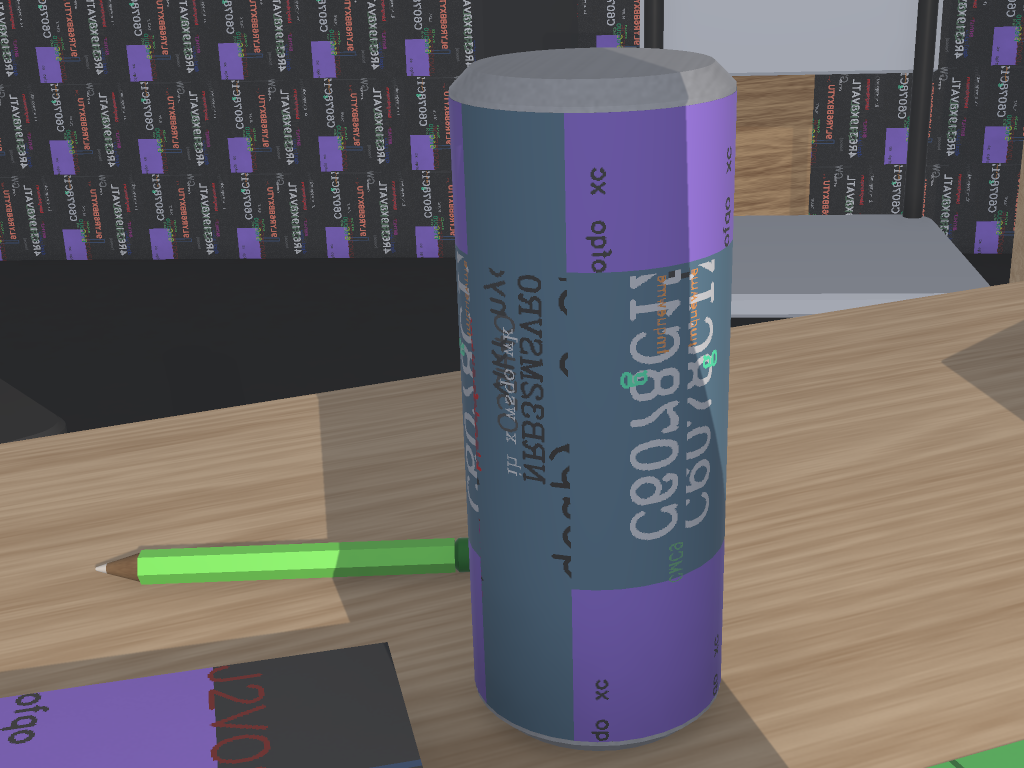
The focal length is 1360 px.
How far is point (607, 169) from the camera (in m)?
0.230
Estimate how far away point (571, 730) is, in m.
0.270
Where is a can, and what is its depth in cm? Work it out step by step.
Location: (595, 384)
Edge pixels: (592, 48), (592, 750)
Apparent span = 750 - 48 = 702 px
True span: about 13.7 cm
Depth = focal length * true span / apparent span = 1360 * 13.7 / 702 = 26.5 cm
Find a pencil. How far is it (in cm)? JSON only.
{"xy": [293, 561], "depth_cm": 34.4}
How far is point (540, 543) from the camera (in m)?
0.258
